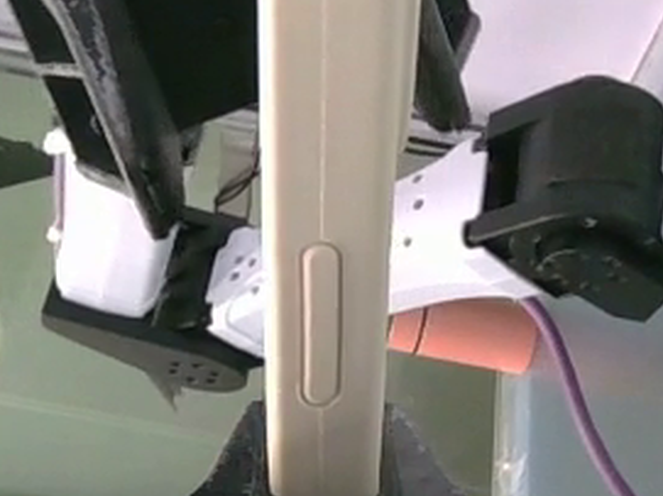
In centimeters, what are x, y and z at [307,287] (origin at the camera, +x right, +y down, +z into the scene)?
(-0.2, 0.4, 8.7)

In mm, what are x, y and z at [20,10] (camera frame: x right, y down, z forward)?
(-64, -48, 199)

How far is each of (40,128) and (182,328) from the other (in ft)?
1.46

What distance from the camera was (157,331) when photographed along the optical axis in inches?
20.84

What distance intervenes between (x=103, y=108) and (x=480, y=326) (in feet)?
2.44

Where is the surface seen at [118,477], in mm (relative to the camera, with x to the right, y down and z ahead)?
(-431, 468, 1921)

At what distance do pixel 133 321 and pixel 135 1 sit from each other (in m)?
0.34

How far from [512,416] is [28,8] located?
78.0 cm

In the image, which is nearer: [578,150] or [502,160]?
[578,150]

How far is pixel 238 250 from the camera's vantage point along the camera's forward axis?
21.37 inches

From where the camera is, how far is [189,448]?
180.4 centimetres

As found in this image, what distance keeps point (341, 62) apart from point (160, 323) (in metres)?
0.47

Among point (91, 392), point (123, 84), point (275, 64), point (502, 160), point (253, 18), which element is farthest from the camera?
point (91, 392)

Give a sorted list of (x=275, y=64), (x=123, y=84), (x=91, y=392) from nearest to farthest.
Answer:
(x=275, y=64), (x=123, y=84), (x=91, y=392)

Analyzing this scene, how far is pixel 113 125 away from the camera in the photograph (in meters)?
0.15

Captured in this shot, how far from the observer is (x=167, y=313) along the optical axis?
0.53 m

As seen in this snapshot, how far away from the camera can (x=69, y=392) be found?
1.73 meters

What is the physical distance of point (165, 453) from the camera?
6.011ft

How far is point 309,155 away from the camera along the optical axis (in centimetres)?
8.2

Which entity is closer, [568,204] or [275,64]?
[275,64]

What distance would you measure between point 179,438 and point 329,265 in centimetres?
175.5

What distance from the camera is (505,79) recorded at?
2.559 feet

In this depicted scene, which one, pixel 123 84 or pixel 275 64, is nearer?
pixel 275 64
